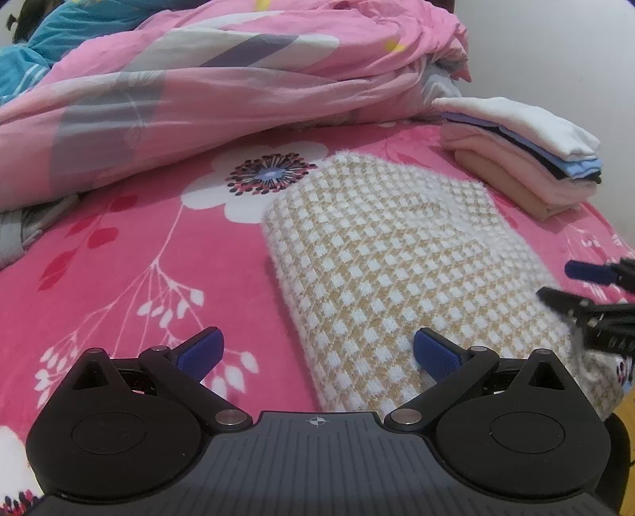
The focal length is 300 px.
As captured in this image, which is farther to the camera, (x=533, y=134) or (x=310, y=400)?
(x=533, y=134)

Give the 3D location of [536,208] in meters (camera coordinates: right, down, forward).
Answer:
(0.338, -0.090, 0.369)

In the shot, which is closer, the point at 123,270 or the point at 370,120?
the point at 123,270

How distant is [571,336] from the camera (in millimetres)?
153

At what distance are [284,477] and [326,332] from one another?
0.118m

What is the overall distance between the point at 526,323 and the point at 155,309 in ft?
0.931

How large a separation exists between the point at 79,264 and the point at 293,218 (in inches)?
10.66

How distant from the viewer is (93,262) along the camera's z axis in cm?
27.0

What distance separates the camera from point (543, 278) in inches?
8.07

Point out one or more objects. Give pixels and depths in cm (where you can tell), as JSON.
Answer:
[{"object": "white wall", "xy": [556, 48]}, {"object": "pink flowered bedspread", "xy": [131, 254], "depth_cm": 28.2}, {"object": "folded beige-and-white checked knit garment", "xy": [389, 262], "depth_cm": 18.1}, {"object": "bunched pink quilt", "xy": [222, 79], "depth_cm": 30.1}]

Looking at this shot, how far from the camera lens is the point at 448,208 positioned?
9.38 inches

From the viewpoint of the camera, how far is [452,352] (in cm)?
10.5

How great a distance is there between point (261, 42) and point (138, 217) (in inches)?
10.83

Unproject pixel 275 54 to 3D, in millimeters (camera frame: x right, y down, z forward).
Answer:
(-57, -274, 313)

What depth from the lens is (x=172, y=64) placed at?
26.4cm

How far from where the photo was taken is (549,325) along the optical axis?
0.157m

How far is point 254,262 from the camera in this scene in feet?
0.913

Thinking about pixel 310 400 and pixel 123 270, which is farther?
pixel 123 270
